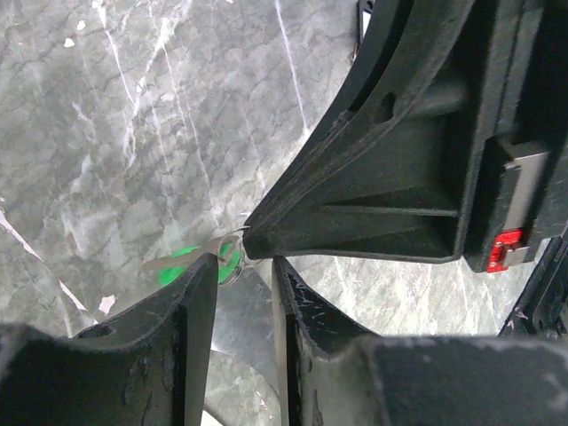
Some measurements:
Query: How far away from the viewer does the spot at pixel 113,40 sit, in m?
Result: It's 0.180 meters away.
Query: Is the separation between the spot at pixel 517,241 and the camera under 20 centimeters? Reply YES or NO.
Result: YES.
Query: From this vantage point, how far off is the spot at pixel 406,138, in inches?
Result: It's roughly 4.8 inches from the lens.
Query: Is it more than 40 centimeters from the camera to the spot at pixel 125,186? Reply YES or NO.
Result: NO.
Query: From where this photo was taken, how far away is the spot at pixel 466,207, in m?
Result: Approximately 0.124 meters.
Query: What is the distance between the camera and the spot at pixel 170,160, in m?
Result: Close to 0.193 meters.
